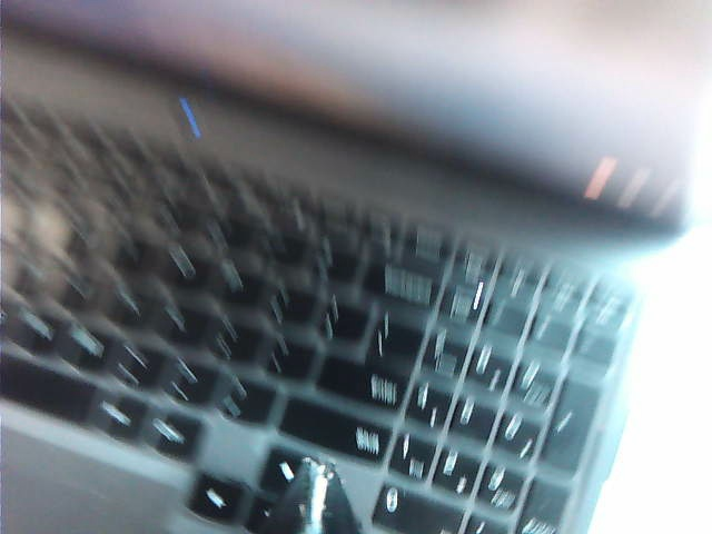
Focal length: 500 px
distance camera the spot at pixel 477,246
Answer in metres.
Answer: 0.180 m
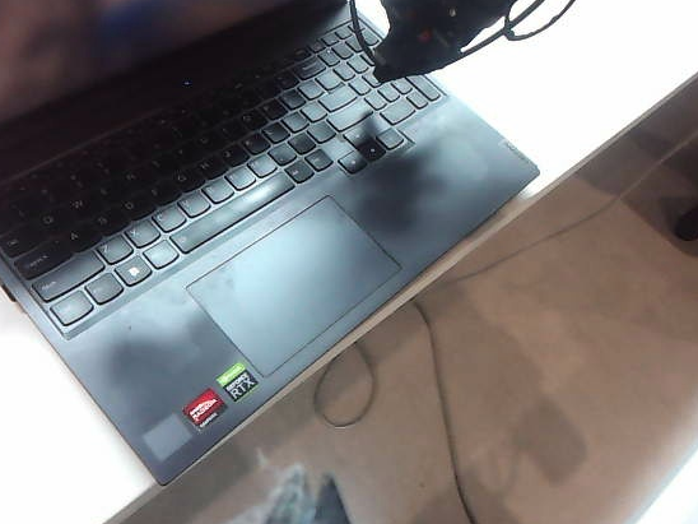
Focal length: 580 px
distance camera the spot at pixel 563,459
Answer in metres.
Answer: 1.196 m
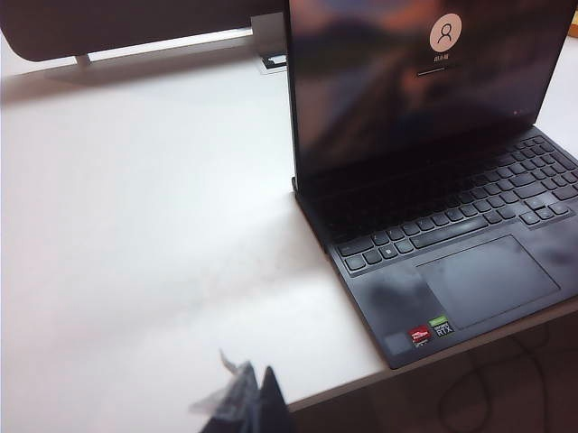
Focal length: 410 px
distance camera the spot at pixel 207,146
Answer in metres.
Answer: 0.586 m
